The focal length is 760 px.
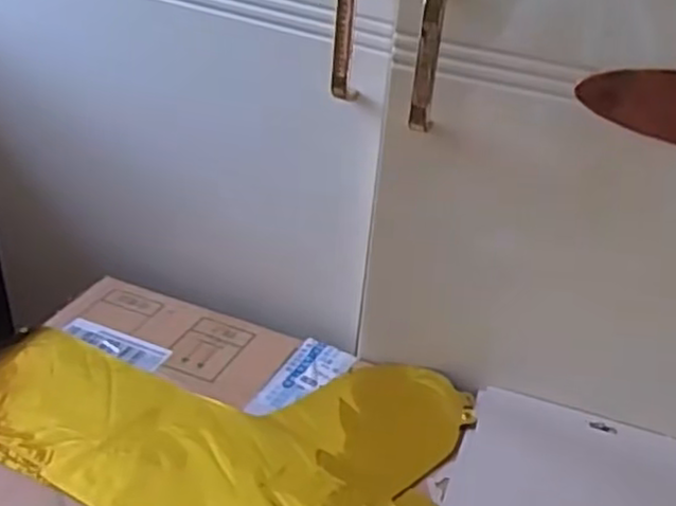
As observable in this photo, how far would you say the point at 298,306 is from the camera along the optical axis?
3.359ft

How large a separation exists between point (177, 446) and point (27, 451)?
11.1 centimetres

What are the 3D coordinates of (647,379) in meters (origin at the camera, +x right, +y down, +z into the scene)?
(0.269, 0.110, 0.645)

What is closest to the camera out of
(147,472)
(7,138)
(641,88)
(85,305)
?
(641,88)

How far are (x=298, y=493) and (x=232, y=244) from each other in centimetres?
51.4

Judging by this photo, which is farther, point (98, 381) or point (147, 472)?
point (98, 381)

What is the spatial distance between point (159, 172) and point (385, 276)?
0.398 metres

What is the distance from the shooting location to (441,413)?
62.1cm

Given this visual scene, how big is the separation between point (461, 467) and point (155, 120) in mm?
558

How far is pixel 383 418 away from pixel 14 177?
1.811 ft

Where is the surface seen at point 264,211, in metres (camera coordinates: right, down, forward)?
(-0.093, -0.052, 0.972)

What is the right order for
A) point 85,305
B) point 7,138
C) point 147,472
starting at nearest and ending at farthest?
1. point 147,472
2. point 85,305
3. point 7,138

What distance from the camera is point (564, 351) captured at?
0.672 meters

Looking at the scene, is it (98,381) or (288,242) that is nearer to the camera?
(98,381)

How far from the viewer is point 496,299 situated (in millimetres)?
680

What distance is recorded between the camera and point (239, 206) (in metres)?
0.976

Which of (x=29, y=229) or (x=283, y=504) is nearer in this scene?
(x=283, y=504)

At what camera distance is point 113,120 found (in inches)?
35.69

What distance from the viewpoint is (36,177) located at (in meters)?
0.921

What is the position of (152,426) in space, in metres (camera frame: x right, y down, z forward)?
(-0.144, 0.135, 0.590)

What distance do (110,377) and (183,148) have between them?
37.2cm

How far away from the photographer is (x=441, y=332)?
0.685 m

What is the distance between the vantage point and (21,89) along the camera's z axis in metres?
0.840
